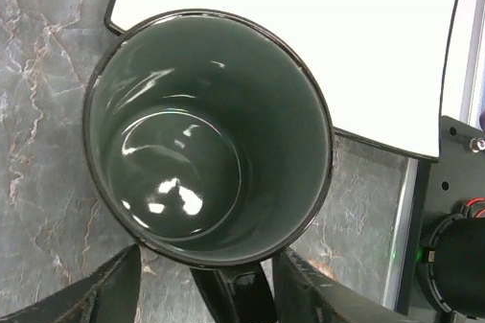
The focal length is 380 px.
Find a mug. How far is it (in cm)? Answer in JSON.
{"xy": [208, 128], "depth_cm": 18.4}
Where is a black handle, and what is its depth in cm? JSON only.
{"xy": [236, 293], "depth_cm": 13.5}
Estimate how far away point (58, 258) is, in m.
0.190
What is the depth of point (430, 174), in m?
0.250
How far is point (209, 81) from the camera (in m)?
0.160
